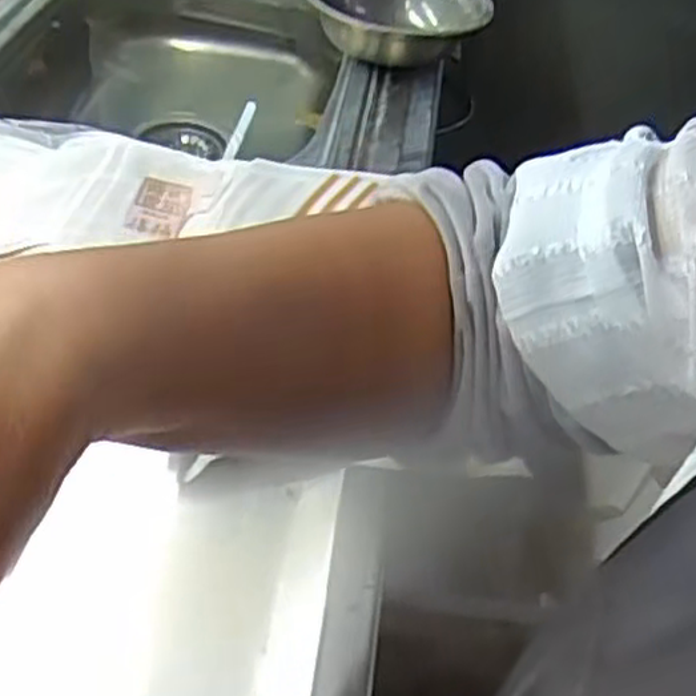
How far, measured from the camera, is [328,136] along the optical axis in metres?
0.705

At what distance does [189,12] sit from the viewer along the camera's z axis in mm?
1023

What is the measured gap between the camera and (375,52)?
786 millimetres

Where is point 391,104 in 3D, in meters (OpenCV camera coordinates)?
(0.035, -0.196, 0.752)

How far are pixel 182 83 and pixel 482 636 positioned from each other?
62.5cm

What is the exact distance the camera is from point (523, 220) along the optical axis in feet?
1.016

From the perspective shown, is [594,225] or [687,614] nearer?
[687,614]

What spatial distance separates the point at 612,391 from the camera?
301 mm

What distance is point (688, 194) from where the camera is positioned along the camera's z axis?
0.900 feet

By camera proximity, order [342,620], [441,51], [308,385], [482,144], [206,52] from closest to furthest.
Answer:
[308,385] → [342,620] → [441,51] → [206,52] → [482,144]

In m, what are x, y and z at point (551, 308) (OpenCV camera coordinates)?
(0.065, -0.013, 0.299)

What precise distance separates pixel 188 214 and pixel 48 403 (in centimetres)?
40.3

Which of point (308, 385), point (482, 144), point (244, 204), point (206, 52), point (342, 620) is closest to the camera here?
point (308, 385)

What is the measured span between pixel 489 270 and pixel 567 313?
31mm

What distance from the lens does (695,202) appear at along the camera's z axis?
0.272m

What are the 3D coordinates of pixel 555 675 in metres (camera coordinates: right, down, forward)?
(0.060, 0.094, 0.273)

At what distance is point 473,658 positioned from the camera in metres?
0.964

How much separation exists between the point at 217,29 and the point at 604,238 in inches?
32.62

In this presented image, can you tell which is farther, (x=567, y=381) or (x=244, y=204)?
(x=244, y=204)

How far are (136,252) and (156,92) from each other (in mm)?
646

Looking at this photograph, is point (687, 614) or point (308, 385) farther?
point (308, 385)

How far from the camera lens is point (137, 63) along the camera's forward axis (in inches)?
37.33

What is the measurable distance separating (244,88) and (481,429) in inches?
24.67
